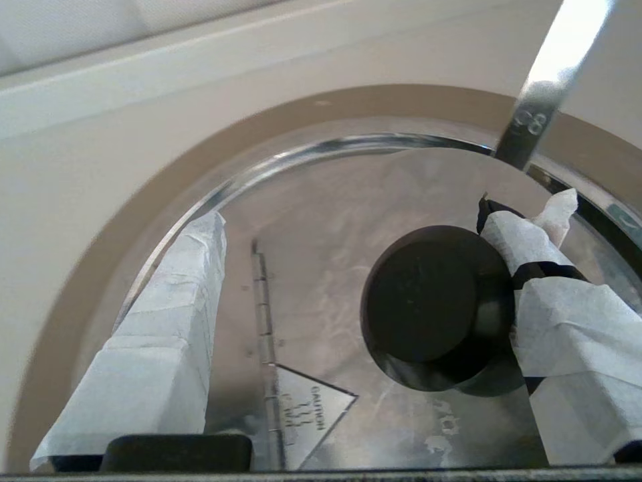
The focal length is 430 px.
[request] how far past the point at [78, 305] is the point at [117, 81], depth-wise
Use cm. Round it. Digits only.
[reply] 6
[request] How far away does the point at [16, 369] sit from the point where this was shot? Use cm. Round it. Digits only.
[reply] 17
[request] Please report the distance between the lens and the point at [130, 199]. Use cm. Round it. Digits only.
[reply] 21
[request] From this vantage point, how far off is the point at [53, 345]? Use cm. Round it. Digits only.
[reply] 18
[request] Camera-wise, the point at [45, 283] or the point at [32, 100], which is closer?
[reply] point at [45, 283]
